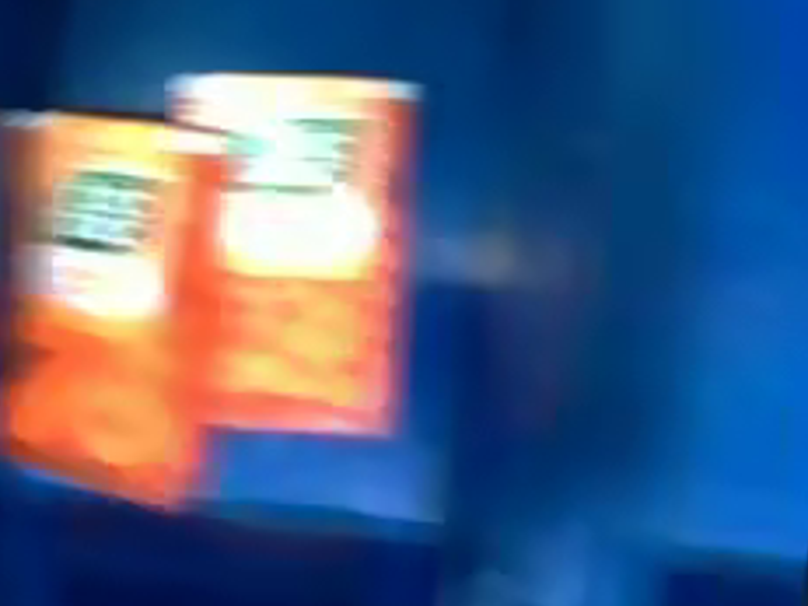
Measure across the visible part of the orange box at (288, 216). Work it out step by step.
Physical size ≈ 5.8 cm
Edges: (281, 427), (294, 77)
Apparent size = sqrt((294 - 281)^2 + (427 - 77)^2) = 350 px
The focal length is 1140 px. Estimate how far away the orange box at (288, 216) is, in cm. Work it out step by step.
Distance from the camera = focal length * physical size / apparent size = 1140 * 5.8 / 350 = 18.9 cm
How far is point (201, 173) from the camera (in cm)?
18.8
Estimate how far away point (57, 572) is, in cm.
19.8
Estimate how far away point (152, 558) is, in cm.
20.2
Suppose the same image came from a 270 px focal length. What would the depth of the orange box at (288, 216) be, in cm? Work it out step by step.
Distance from the camera = focal length * physical size / apparent size = 270 * 5.8 / 350 = 4.5 cm
